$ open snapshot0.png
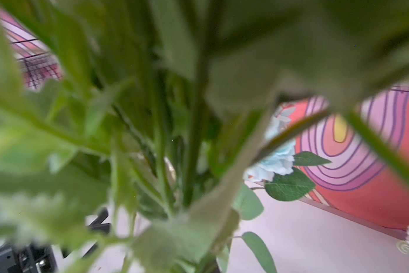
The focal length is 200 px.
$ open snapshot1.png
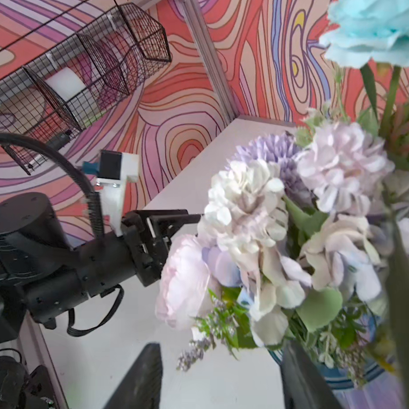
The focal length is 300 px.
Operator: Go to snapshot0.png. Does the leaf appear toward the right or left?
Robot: right
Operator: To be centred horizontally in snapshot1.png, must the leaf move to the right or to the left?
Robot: left
